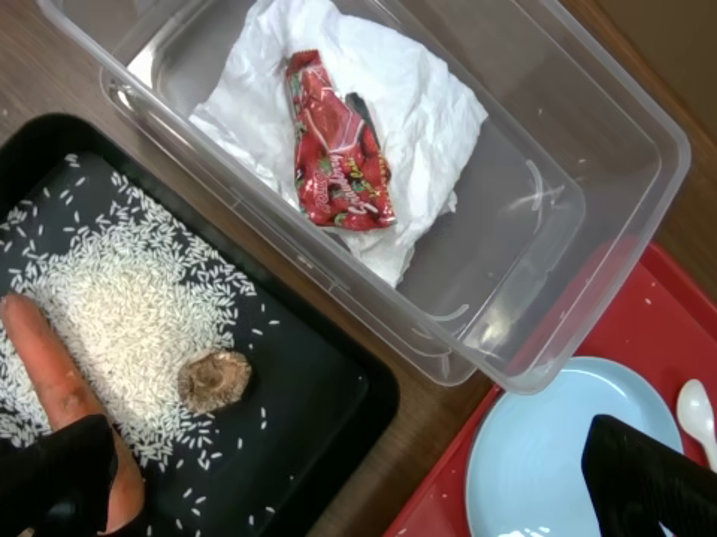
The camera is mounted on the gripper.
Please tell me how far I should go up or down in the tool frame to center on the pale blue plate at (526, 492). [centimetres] down: 23.6 centimeters
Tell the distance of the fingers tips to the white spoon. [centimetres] 41.4 centimeters
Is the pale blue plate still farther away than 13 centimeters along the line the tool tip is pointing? yes
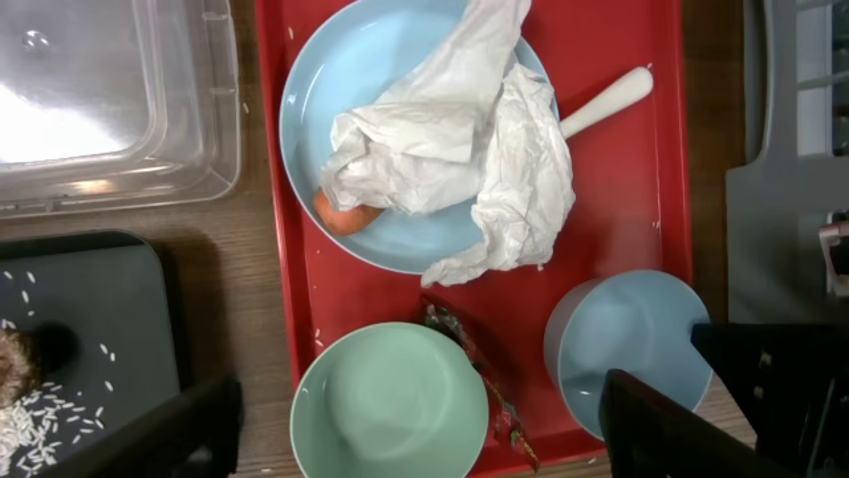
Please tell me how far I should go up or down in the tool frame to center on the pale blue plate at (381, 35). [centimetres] up: 6.9 centimeters
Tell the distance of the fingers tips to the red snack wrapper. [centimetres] 19.7 centimeters
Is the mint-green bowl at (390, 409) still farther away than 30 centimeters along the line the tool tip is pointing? no
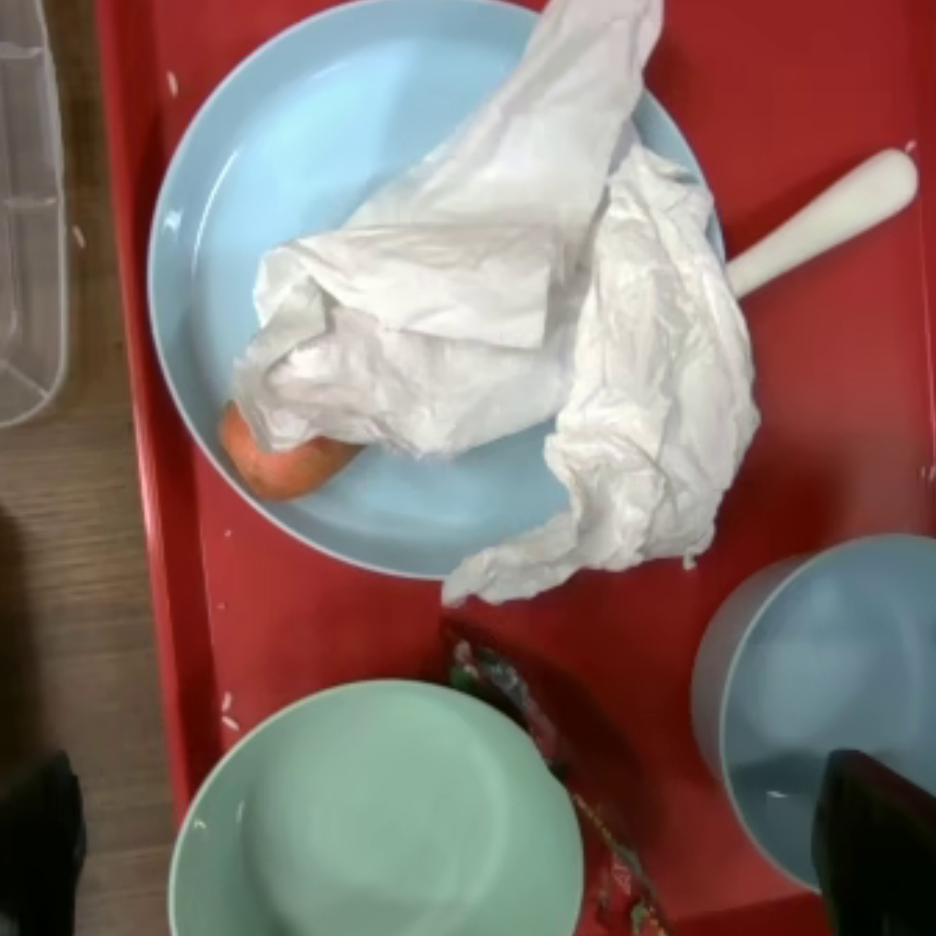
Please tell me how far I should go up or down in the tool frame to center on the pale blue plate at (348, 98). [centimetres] up: 5.5 centimeters
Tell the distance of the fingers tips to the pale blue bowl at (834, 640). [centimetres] 26.6 centimeters
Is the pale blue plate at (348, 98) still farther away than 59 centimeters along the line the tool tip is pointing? no
